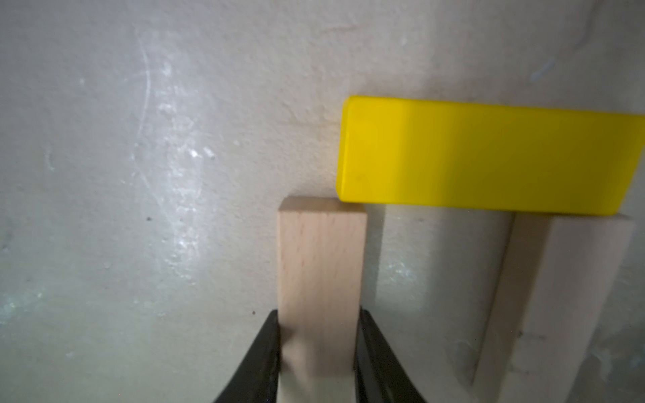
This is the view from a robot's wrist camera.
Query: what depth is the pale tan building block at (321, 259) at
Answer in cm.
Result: 7.7
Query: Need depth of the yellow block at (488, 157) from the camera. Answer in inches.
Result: 2.8
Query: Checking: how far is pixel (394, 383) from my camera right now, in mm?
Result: 61
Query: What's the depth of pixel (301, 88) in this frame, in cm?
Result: 7.6
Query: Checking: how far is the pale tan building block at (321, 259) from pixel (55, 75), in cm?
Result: 10.4
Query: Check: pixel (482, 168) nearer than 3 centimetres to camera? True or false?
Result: False
